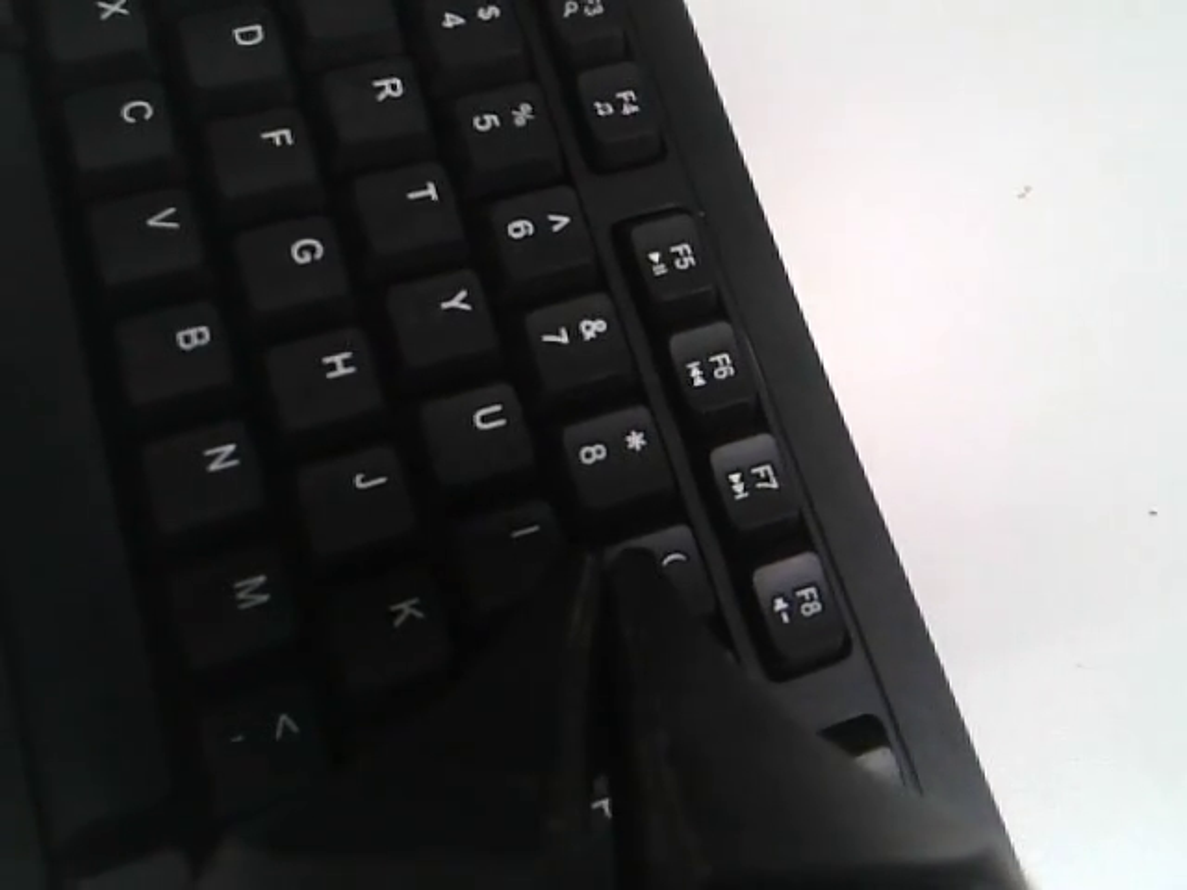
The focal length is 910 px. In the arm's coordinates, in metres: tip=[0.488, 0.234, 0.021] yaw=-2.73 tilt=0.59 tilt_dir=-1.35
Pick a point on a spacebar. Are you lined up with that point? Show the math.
Spacebar: at (71, 622)
Where the gripper would land: (593, 661)
Gap right in the picture ≈ -0.070 m
Gap up in the picture ≈ 0.004 m
Picture right, in the arm's axes = (cos(yaw), sin(yaw)) = (cos(-2.73), sin(-2.73)) = (-0.916, -0.400)
Picture up, in the arm's axes = (-sin(yaw), cos(yaw)) = (0.400, -0.916)
Move = gap right · picture right + gap up · picture up = -0.070 · (-0.916, -0.400) + 0.004 · (0.400, -0.916) = (0.066, 0.024) m
Target = tip + move = (0.488, 0.234) + (0.066, 0.024) = (0.554, 0.258) m
Length of the move = √(0.066² + 0.024²) = 0.070 m
Lined up (within 0.02 m)? 0.070 ≥ 0.02, so no
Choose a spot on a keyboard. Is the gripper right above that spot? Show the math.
Keyboard: at (397, 305)
Where the gripper would land: (593, 661)
Gap right in the picture ≈ -0.031 m
Gap up in the picture ≈ 0.052 m
Picture right, in the arm's axes = (cos(yaw), sin(yaw)) = (cos(-2.73), sin(-2.73)) = (-0.916, -0.400)
Picture up, in the arm's axes = (-sin(yaw), cos(yaw)) = (0.400, -0.916)
Move = gap right · picture right + gap up · picture up = -0.031 · (-0.916, -0.400) + 0.052 · (0.400, -0.916) = (0.049, -0.035) m
Target = tip + move = (0.488, 0.234) + (0.049, -0.035) = (0.537, 0.199) m
Length of the move = √(0.049² + (-0.035)²) = 0.060 m
Lined up (within 0.02 m)? 0.060 ≥ 0.02, so no
